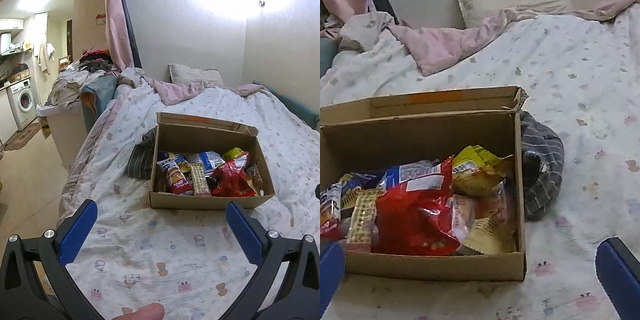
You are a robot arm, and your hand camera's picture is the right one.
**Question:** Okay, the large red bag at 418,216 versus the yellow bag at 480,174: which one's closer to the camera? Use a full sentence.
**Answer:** For the large red bag at 418,216 versus the yellow bag at 480,174, closer to the camera is the large red bag.

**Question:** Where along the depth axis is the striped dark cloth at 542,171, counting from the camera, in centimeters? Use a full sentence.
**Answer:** The z-distance from the camera to the striped dark cloth at 542,171 is 38.7 centimeters.

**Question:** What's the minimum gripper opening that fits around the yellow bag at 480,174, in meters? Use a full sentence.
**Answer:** The physical width of the yellow bag at 480,174 comes out to 0.062 meters.

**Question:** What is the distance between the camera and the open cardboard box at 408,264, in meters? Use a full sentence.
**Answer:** In this image, the depth of the open cardboard box at 408,264 is roughly 0.287 meters.

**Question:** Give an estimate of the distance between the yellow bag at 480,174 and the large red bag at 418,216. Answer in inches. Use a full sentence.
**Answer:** The direct distance between the yellow bag at 480,174 and the large red bag at 418,216 works out to 3.9 inches.

